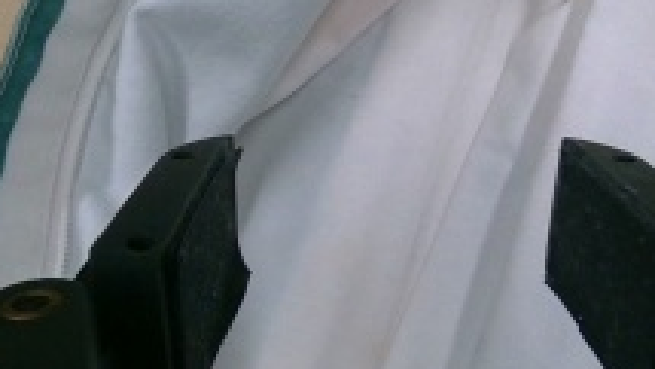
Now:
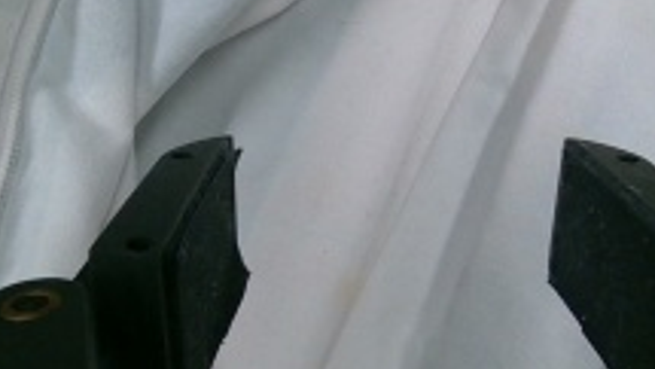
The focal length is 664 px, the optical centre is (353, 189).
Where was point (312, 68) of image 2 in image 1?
[329, 141]
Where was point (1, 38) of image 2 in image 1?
[47, 156]
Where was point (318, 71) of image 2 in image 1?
[335, 144]
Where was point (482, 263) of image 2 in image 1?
[498, 330]
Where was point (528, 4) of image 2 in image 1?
[529, 74]
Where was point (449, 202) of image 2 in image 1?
[465, 265]
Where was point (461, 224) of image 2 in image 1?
[477, 286]
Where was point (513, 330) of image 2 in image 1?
out of view
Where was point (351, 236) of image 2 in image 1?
[376, 300]
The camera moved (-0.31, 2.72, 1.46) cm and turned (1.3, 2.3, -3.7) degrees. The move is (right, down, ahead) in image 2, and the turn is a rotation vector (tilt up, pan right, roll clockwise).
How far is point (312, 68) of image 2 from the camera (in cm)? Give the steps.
In image 1: (329, 141)
Lens distortion: small
With the camera's turn undone = (329, 141) rotated by (-1.3, -2.3, 3.7) degrees = (305, 154)
Disparity in y = 154 - 68 = 86 px
Pixels from centre = 154 - 189 = -35 px
Depth = (focal length * move down - pixels from centre * move ahead) / disparity = (664 * 2.72 - (-35) * 1.46) / 86 = (1806.08 - (-51.1)) / 86 = 1857.18 / 86 = 21.6 cm
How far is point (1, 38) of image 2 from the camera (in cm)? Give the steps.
In image 1: (47, 156)
Lens distortion: small
With the camera's turn undone = (47, 156) rotated by (-1.3, -2.3, 3.7) degrees = (17, 150)
Disparity in y = 150 - 38 = 112 px
Pixels from centre = 150 - 189 = -39 px
Depth = (focal length * move down - pixels from centre * move ahead) / disparity = (664 * 2.72 - (-39) * 1.46) / 112 = (1806.08 - (-56.94)) / 112 = 1863.02 / 112 = 16.6 cm
